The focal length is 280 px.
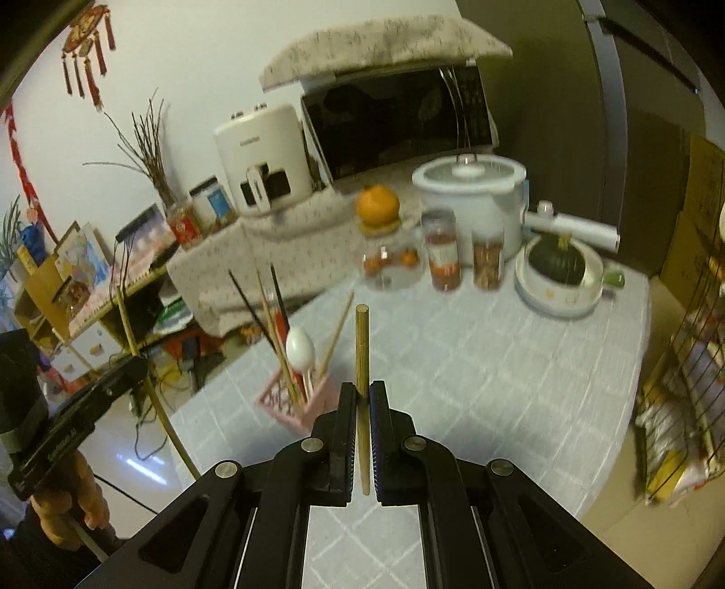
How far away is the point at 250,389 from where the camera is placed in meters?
0.470

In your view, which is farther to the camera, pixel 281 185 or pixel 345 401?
pixel 281 185

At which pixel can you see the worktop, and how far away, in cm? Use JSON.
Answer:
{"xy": [521, 385], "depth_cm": 33.7}

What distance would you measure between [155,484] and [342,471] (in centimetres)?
102.9

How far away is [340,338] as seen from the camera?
0.498 m

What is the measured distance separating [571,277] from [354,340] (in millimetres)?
380

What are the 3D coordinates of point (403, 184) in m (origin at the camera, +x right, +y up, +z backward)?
(0.105, 0.359, -0.681)

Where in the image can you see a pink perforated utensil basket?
(295, 403)

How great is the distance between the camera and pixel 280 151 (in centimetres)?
59.5

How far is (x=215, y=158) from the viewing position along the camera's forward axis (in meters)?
0.756

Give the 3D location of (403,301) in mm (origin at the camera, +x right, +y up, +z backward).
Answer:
(75, 32, -524)

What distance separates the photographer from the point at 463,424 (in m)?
0.329

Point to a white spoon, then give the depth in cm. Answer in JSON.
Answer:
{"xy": [300, 347], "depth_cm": 31.6}

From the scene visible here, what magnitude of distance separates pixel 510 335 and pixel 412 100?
55.5 cm

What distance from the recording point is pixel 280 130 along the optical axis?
1.865 feet

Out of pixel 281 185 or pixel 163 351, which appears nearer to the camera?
pixel 281 185

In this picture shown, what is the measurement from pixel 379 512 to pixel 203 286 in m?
0.788

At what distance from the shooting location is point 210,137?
2.307 feet

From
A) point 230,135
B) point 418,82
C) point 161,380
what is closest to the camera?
point 418,82

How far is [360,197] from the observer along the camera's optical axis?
47.5 cm
